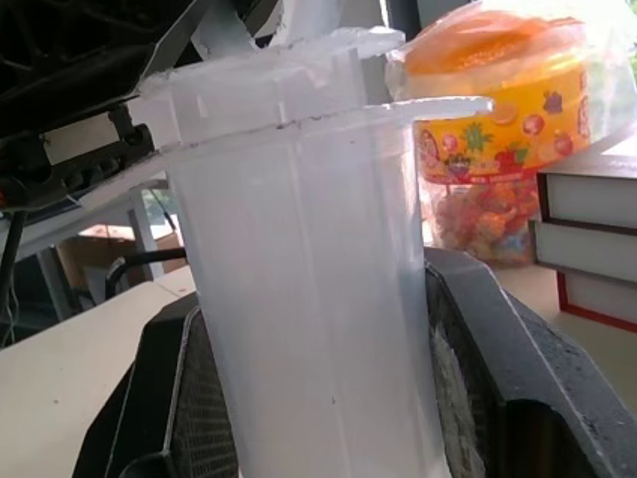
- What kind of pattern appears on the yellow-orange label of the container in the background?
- The label is decorated with small, colourful pictures of fruit.
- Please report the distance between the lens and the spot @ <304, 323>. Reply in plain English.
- Along the camera's viewing axis, the spot @ <304, 323> is 77 mm out.
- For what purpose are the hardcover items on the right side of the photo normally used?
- Reading
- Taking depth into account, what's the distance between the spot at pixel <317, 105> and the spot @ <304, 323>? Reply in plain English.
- The 3D distance between the spot at pixel <317, 105> and the spot @ <304, 323> comes to 27 mm.
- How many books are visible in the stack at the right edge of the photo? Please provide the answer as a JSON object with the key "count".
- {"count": 3}
